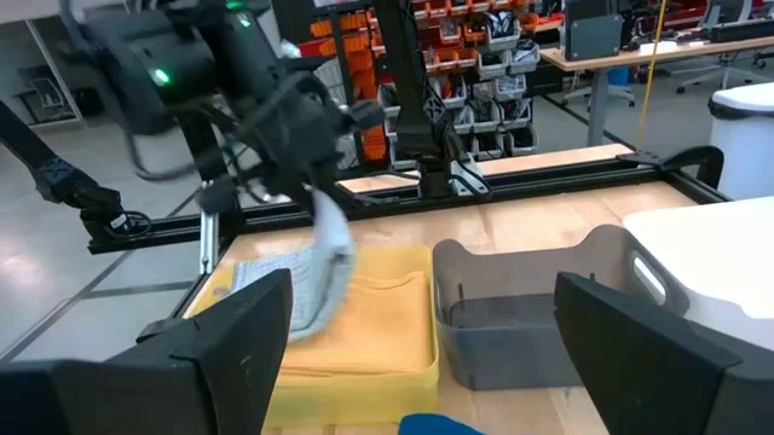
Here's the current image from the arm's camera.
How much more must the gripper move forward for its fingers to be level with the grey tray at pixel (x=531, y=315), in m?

Estimated 0.257 m.

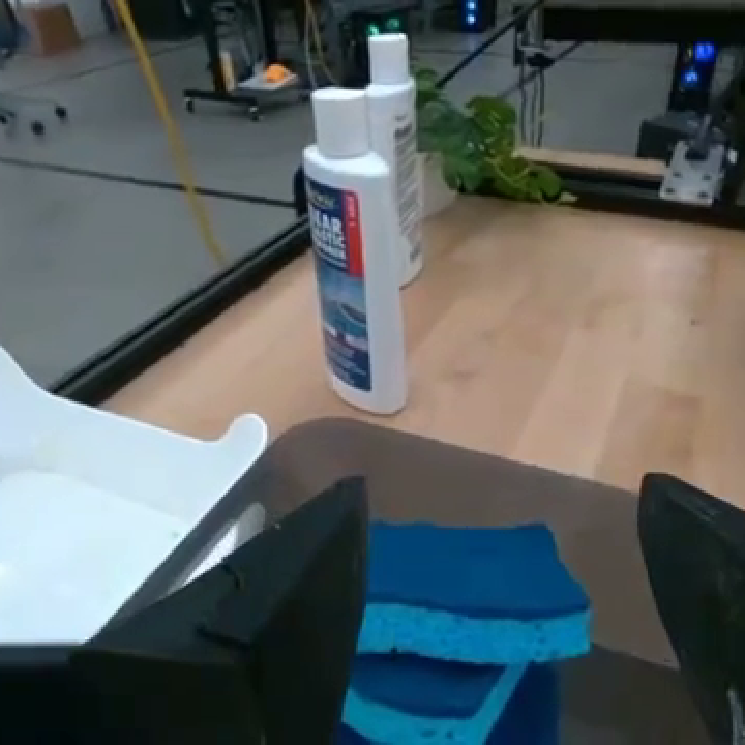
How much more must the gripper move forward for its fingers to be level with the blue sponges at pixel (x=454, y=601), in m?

Estimated 0.068 m.

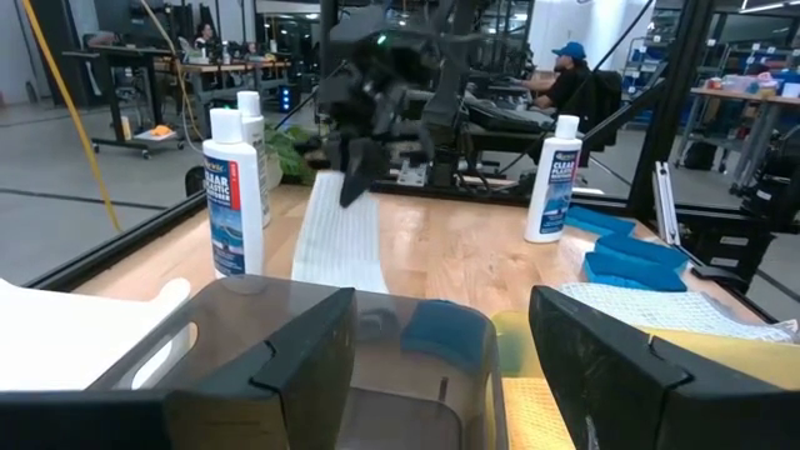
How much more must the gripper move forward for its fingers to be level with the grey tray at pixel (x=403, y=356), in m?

Estimated 0.146 m.

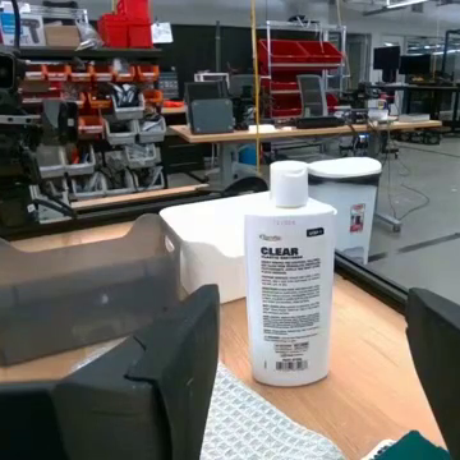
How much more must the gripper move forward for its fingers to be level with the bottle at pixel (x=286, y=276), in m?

Estimated 0.176 m.

